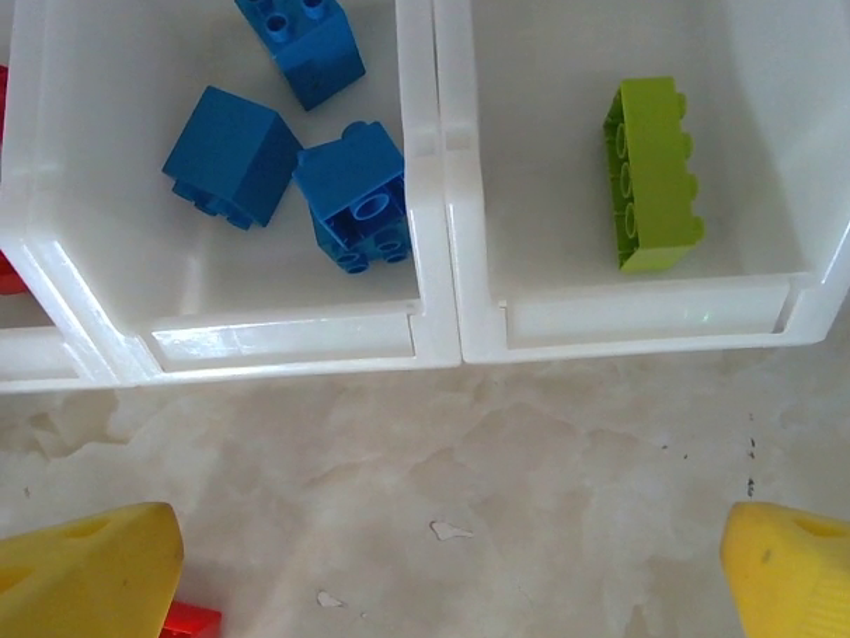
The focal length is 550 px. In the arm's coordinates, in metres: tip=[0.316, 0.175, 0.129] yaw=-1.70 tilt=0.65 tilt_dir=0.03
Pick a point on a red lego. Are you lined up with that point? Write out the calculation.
Red lego: pixel (191, 628)
Going straight down, the gripper lands at: (487, 474)
Offset right in the picture: about -0.103 m
Offset up in the picture: about -0.052 m
Picture right, in the arm's axes = (cos(yaw), sin(yaw)) = (cos(-1.70), sin(-1.70)) = (-0.129, -0.992)
Picture up, in the arm's axes = (-sin(yaw), cos(yaw)) = (0.992, -0.129)
Move = offset right * picture right + offset up * picture up = -0.103 * (-0.129, -0.992) + (-0.052) * (0.992, -0.129) = (-0.038, 0.109) m
Target = tip + move = (0.316, 0.175) + (-0.038, 0.109) = (0.278, 0.284) m
Length of the move = sqrt((-0.038)^2 + 0.109^2) = 0.115 m
Lined up (within 0.02 m)? 0.115 >= 0.02, so no
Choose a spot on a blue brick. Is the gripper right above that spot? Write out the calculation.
Blue brick: pixel (298, 18)
Going straight down, the gripper lands at: (487, 474)
Offset right in the picture: about -0.065 m
Offset up in the picture: about 0.168 m
Picture right, in the arm's axes = (cos(yaw), sin(yaw)) = (cos(-1.70), sin(-1.70)) = (-0.129, -0.992)
Picture up, in the arm's axes = (-sin(yaw), cos(yaw)) = (0.992, -0.129)
Move = offset right * picture right + offset up * picture up = -0.065 * (-0.129, -0.992) + 0.168 * (0.992, -0.129) = (0.175, 0.043) m
Target = tip + move = (0.316, 0.175) + (0.175, 0.043) = (0.491, 0.218) m
Length of the move = sqrt(0.175^2 + 0.043^2) = 0.180 m
Lined up (within 0.02 m)? 0.180 >= 0.02, so no
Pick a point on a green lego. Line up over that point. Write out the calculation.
Green lego: pixel (650, 149)
Going straight down, the gripper lands at: (487, 474)
Offset right in the picture: about 0.062 m
Offset up in the picture: about 0.114 m
Picture right, in the arm's axes = (cos(yaw), sin(yaw)) = (cos(-1.70), sin(-1.70)) = (-0.129, -0.992)
Picture up, in the arm's axes = (-sin(yaw), cos(yaw)) = (0.992, -0.129)
Move = offset right * picture right + offset up * picture up = 0.062 * (-0.129, -0.992) + 0.114 * (0.992, -0.129) = (0.105, -0.076) m
Target = tip + move = (0.316, 0.175) + (0.105, -0.076) = (0.421, 0.099) m
Length of the move = sqrt(0.105^2 + (-0.076)^2) = 0.130 m
Lined up before the move (within 0.02 m)? 0.130 >= 0.02, so no
